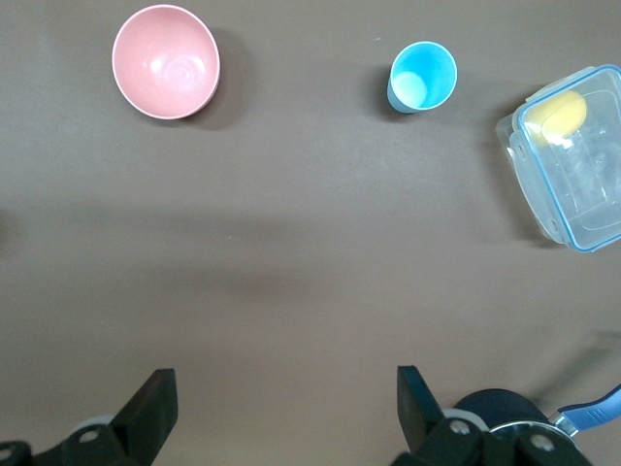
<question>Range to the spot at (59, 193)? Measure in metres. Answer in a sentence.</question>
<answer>In camera coordinates, the spot at (59, 193) has a depth of 0.540 meters.</answer>
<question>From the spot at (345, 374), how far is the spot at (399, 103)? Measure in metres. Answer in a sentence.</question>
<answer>In the real scene, the spot at (345, 374) and the spot at (399, 103) are separated by 0.396 meters, point to point.</answer>
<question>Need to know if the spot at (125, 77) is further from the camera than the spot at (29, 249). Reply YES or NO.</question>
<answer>NO.</answer>
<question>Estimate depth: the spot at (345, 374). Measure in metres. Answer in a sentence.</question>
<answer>The z-distance from the camera to the spot at (345, 374) is 0.572 meters.</answer>
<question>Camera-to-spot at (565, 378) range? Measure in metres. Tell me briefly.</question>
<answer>The spot at (565, 378) sits 0.566 meters from the camera.</answer>
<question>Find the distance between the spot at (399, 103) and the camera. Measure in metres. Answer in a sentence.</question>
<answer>The camera sees the spot at (399, 103) at a depth of 0.474 meters.</answer>
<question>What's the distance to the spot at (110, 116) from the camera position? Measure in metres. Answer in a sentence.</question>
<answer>The camera is separated from the spot at (110, 116) by 0.524 meters.</answer>
